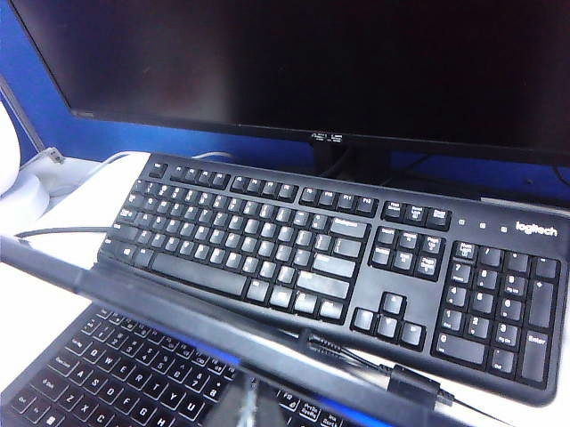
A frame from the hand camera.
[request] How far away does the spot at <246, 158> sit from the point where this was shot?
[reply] 57.5 cm
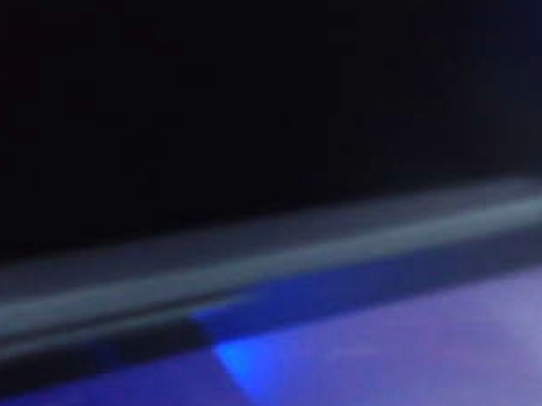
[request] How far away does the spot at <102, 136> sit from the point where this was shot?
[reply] 19.3 cm
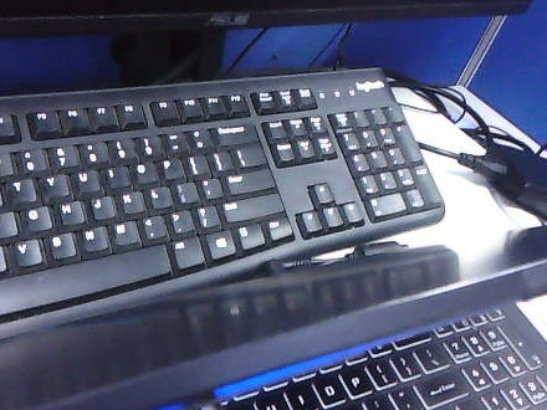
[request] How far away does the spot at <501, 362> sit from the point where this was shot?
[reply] 37.4 cm
